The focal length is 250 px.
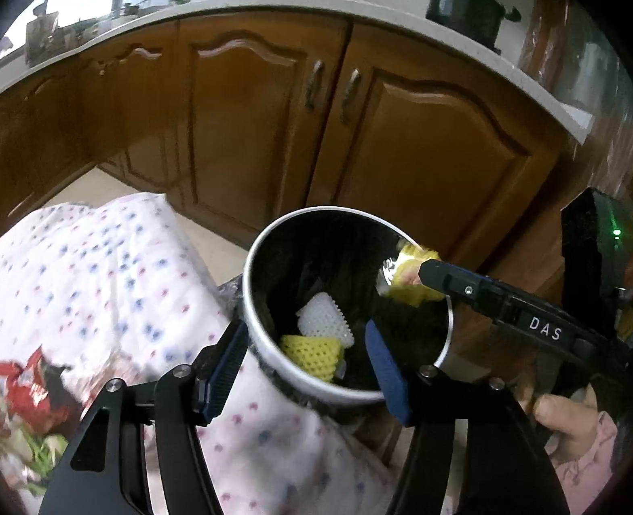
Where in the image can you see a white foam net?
(327,319)

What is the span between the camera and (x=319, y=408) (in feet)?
0.536

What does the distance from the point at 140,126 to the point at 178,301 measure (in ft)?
2.786

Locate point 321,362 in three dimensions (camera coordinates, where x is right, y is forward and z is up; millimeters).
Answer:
(6, 254, -113)

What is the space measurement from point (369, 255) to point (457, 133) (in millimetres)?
296

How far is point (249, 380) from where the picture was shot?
16.1cm

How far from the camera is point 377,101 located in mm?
384

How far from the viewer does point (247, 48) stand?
0.375m

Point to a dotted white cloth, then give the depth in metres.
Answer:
[114,285], 0.177 metres

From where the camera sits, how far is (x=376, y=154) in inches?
18.00

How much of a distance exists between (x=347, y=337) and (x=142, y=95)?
906 mm

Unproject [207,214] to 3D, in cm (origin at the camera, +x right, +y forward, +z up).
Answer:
(-37.6, 80.0, 15.1)

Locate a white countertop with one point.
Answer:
(458, 46)

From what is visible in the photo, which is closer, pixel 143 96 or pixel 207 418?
pixel 207 418

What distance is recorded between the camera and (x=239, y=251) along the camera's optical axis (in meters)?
0.848

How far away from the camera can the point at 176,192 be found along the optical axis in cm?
79.2

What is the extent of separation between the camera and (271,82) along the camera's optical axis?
1.375 ft

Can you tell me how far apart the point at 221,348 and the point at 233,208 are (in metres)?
0.695

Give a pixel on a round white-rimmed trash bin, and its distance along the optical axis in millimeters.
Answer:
(252, 293), 183 millimeters

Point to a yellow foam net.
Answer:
[313,352]

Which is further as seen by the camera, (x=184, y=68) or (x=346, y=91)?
(x=184, y=68)

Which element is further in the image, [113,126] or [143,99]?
[113,126]
